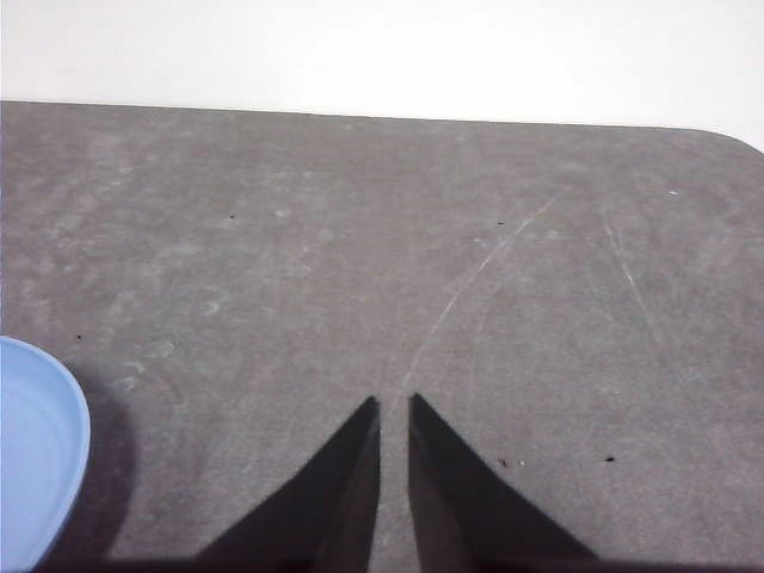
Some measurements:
Q1. Along the approach direction, how far must the gripper still advance to reach the blue plate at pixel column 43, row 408?
A1. 4.3 inches in the pointing direction.

Q2. If I wanted my jaws lined up with the blue plate, how far would I slide sideways?
A2. Roughly 6.4 inches left.

